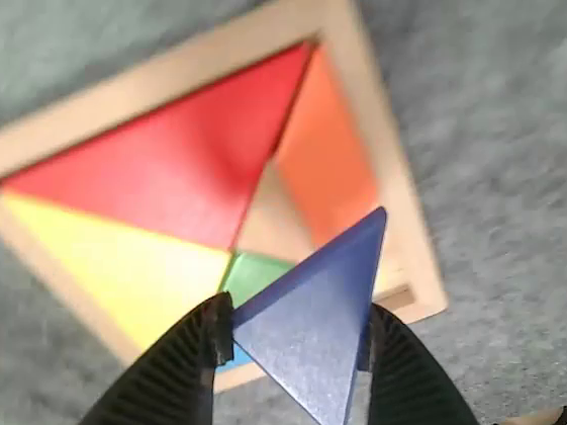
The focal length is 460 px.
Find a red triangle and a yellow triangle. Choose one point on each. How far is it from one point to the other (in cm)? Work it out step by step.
Red triangle: pixel (175, 172), depth ≈ 14.6 cm
Yellow triangle: pixel (144, 275), depth ≈ 16.9 cm
Offset across the image ≈ 3.9 cm
Depth offset = 16.9 - 14.6 = 2.3 cm
Straight-line distance = sqrt(offset across the image^2 + depth offset^2) = sqrt(3.9^2 + 2.3^2) = 4.5 cm
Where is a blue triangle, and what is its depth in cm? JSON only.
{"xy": [300, 328], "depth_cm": 11.5}
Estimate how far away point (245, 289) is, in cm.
17.3
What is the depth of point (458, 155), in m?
0.15
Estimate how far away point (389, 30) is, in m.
0.13
